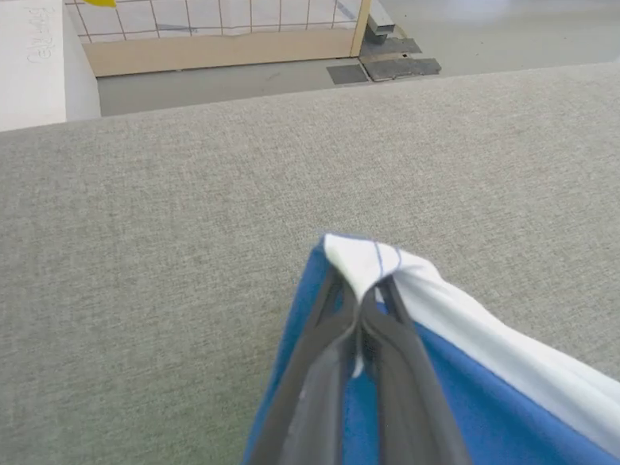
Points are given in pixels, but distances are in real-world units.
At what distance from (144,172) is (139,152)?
0.013m

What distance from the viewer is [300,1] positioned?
0.643 metres

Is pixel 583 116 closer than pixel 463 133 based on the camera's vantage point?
No

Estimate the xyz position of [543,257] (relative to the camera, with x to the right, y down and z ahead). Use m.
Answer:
(0.106, 0.011, 0.169)

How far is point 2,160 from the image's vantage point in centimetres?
17.1

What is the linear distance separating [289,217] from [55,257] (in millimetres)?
87

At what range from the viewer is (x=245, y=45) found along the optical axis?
0.687 m

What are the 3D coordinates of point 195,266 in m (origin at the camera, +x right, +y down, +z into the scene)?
(-0.043, 0.013, 0.150)

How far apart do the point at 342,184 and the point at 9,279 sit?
0.431 ft

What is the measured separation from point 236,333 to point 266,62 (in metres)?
0.686

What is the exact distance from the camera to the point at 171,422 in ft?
0.399

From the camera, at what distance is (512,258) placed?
167 mm

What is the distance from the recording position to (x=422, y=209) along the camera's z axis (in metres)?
0.176

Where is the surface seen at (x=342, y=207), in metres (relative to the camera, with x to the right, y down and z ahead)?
(0.014, -0.012, 0.172)

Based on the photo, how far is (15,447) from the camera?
0.375 feet

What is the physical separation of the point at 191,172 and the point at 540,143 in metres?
0.189

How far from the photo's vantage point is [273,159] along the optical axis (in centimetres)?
18.5

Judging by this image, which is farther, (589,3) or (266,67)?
(589,3)

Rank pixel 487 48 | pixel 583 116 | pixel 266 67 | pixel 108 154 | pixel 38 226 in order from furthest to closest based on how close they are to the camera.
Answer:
pixel 487 48
pixel 266 67
pixel 583 116
pixel 108 154
pixel 38 226

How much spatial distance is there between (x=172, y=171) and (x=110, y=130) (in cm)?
3.9

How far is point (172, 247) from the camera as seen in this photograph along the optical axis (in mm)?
154

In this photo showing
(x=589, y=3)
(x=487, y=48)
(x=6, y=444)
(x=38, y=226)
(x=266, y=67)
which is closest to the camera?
(x=6, y=444)

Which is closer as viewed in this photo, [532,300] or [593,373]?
[593,373]
